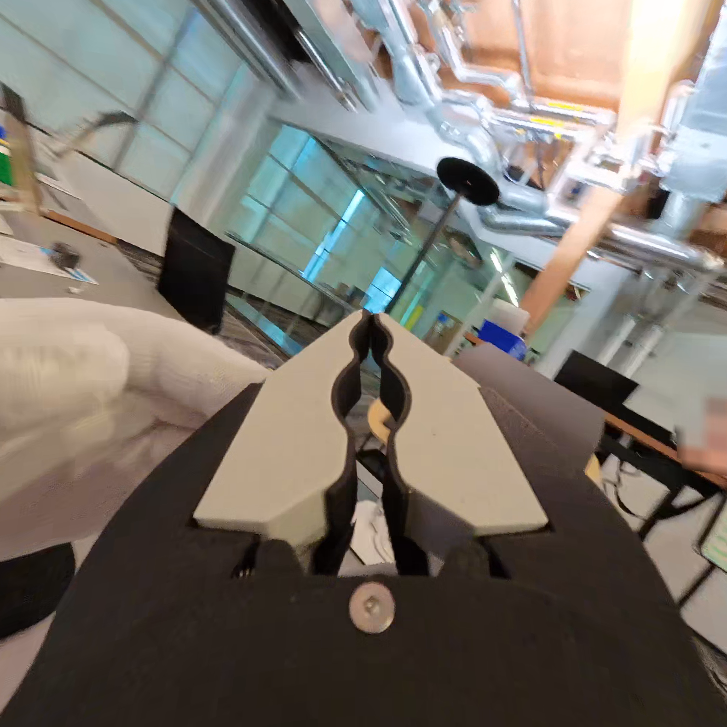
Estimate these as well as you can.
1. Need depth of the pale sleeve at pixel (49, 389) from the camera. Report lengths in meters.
0.111
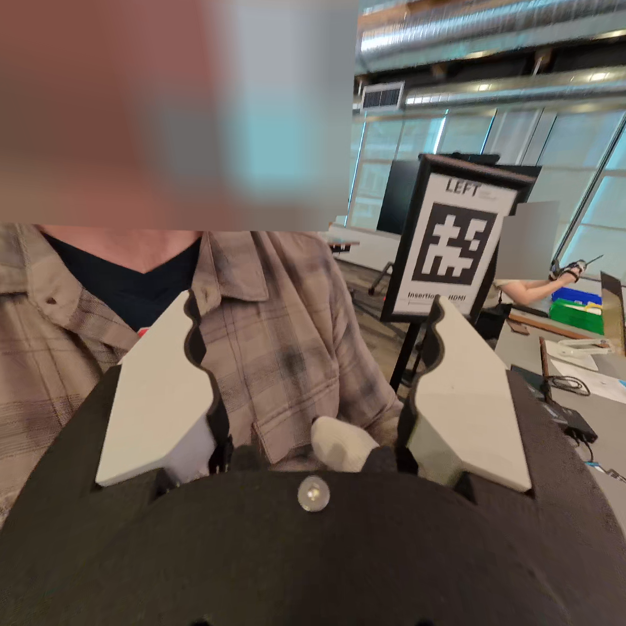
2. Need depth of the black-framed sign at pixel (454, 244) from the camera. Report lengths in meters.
0.526
